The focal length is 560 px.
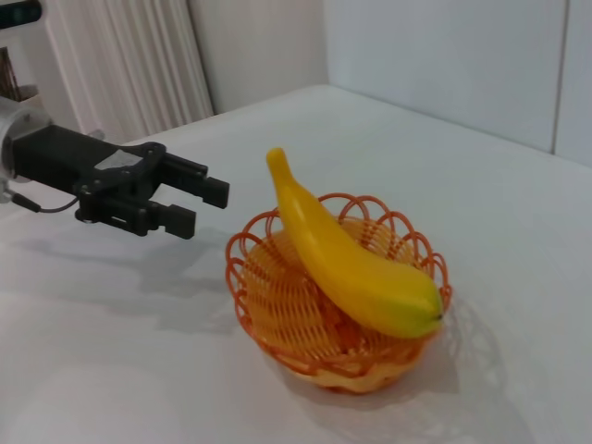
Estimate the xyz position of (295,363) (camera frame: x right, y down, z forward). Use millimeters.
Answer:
(-3, 71, 284)

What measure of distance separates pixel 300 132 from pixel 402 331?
436mm

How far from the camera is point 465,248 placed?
40.5 cm

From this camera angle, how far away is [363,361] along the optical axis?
0.892 feet

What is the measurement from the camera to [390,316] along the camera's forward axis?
0.903 feet

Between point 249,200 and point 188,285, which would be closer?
point 188,285

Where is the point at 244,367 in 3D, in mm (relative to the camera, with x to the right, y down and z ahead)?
(-34, 86, 332)

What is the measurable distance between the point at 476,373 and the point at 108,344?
0.765 feet

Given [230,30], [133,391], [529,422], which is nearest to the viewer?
[529,422]

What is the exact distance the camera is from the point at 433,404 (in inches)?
11.27

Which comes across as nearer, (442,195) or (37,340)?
(37,340)

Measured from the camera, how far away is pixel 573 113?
482 mm

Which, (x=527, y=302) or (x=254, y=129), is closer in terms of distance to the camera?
(x=527, y=302)

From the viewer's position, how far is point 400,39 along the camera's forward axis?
2.138ft

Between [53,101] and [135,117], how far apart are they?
247 millimetres

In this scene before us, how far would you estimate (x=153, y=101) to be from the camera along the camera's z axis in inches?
65.92

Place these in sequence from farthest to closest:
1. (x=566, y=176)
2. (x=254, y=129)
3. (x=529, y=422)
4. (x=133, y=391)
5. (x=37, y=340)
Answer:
(x=254, y=129) > (x=566, y=176) > (x=37, y=340) > (x=133, y=391) > (x=529, y=422)

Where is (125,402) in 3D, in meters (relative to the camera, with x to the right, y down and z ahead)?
(-0.101, 0.103, 0.324)

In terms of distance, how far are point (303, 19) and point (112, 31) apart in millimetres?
701

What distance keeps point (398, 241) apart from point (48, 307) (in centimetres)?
26.5

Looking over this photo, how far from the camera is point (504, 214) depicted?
0.438m

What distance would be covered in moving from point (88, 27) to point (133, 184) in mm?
1325

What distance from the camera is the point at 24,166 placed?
38.6 centimetres
